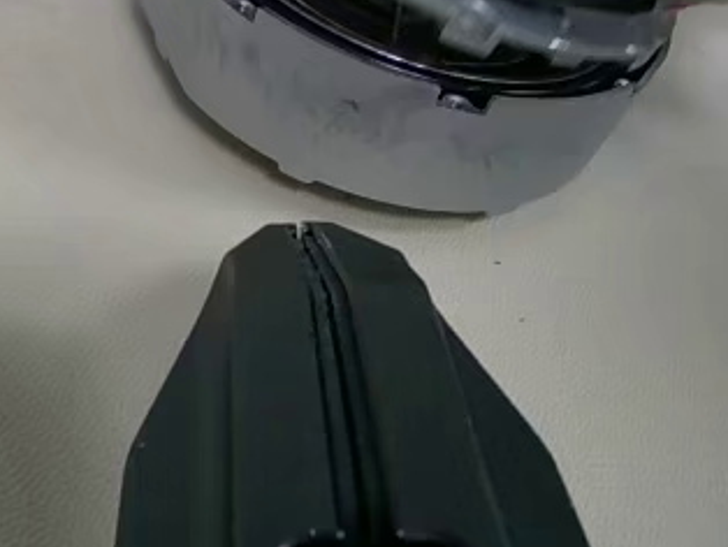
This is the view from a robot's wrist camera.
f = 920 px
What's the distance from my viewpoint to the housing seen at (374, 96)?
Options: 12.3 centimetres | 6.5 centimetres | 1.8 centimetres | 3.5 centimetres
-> 12.3 centimetres
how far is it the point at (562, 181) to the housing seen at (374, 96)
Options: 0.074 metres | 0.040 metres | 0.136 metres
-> 0.040 metres
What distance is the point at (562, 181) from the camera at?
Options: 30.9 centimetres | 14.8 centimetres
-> 14.8 centimetres
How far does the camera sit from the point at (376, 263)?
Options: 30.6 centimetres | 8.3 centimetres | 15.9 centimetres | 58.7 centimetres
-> 8.3 centimetres
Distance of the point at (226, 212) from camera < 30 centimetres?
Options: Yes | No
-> Yes
